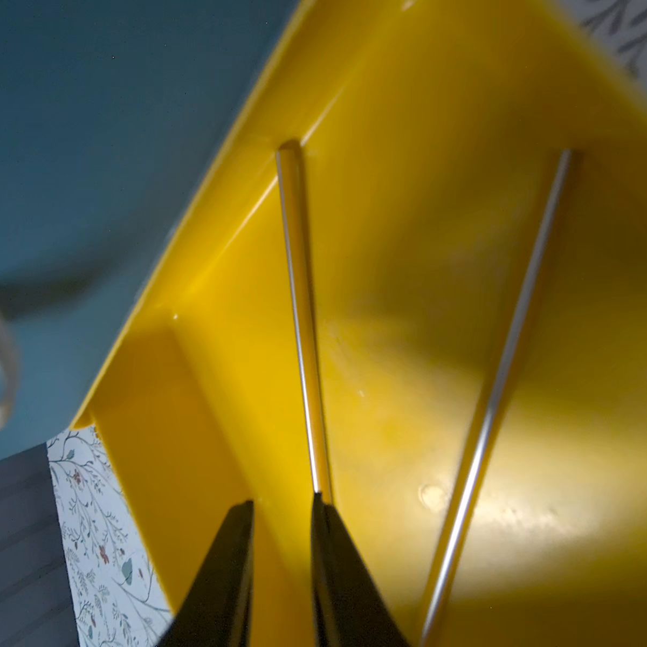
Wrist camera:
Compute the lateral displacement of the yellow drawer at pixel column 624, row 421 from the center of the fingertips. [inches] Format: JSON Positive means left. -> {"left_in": -3}
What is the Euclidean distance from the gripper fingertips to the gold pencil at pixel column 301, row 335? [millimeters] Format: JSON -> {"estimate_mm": 69}
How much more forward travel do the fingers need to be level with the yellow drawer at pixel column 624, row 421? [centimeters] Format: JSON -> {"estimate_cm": 1}
